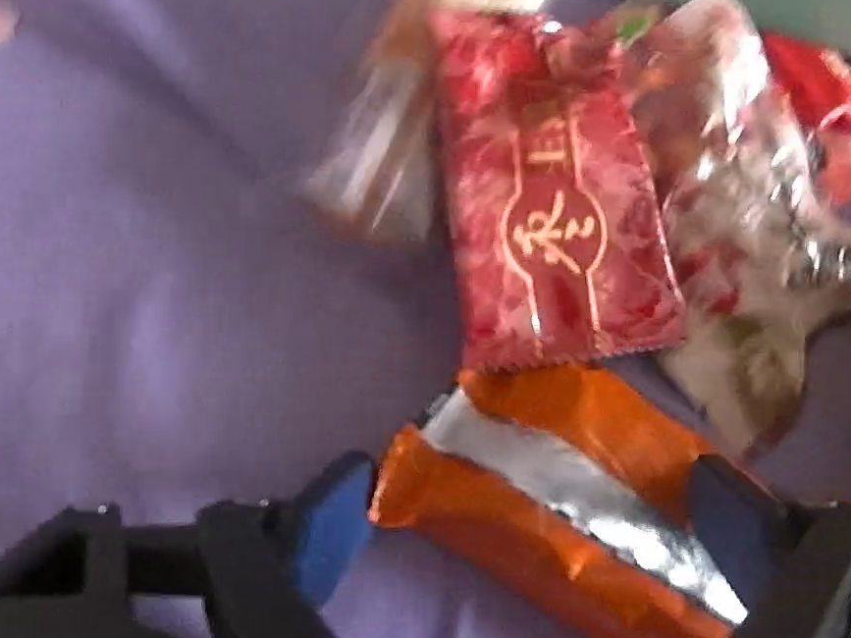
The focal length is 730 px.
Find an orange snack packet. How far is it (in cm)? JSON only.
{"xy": [552, 476], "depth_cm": 14.4}
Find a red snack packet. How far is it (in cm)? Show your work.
Position in the image: (552, 206)
Endpoints: (447, 194), (649, 174)
Span in the image = √((649 - 447)² + (194 - 174)²) = 203 px
Actual span ≈ 4.9 cm
Distance = focal length × actual span / span in the image = 730 × 4.9 / 203 = 17.6 cm
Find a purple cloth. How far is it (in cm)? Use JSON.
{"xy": [78, 291], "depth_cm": 16.9}
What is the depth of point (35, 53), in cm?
19.4
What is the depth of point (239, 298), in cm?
17.8
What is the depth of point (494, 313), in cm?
16.0
